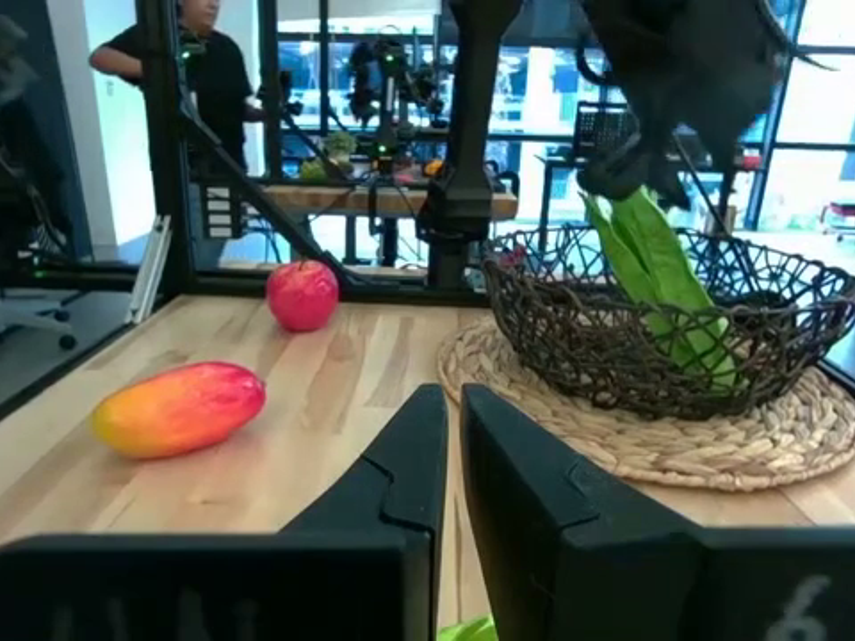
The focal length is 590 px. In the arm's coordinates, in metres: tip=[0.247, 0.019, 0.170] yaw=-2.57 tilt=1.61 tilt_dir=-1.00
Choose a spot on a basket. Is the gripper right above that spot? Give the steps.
Basket: at (779, 317)
Spot straight below the gripper: below the image
Offset right in the image ≈ 0.238 m
Offset up in the image ≈ 0.279 m
Image right, in the arm's axes = (cos(yaw), sin(yaw)) = (cos(-2.57), sin(-2.57)) = (-0.841, -0.541)
Image up, in the arm's axes = (-sin(yaw), cos(yaw)) = (0.541, -0.841)
Move = offset right × image right + offset up × image up = 0.238 × (-0.841, -0.541) + 0.279 × (0.541, -0.841) = (-0.049, -0.363) m
Target = tip + move = (0.247, 0.019) + (-0.049, -0.363) = (0.198, -0.344) m
Length of the move = √((-0.049)² + (-0.363)²) = 0.366 m
Lined up (within 0.02 m)? 0.366 ≥ 0.02, so no
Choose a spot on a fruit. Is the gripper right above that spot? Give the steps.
Fruit: at (177, 412)
Spot straight below the gripper: below the image
Offset right in the image ≈ -0.166 m
Offset up in the image ≈ 0.258 m
Image right, in the arm's axes = (cos(yaw), sin(yaw)) = (cos(-2.57), sin(-2.57)) = (-0.841, -0.541)
Image up, in the arm's axes = (-sin(yaw), cos(yaw)) = (0.541, -0.841)
Move = offset right × image right + offset up × image up = -0.166 × (-0.841, -0.541) + 0.258 × (0.541, -0.841) = (0.279, -0.127) m
Target = tip + move = (0.247, 0.019) + (0.279, -0.127) = (0.526, -0.108) m
Length of the move = √(0.279² + (-0.127)²) = 0.307 m
Lined up (within 0.02 m)? 0.307 ≥ 0.02, so no
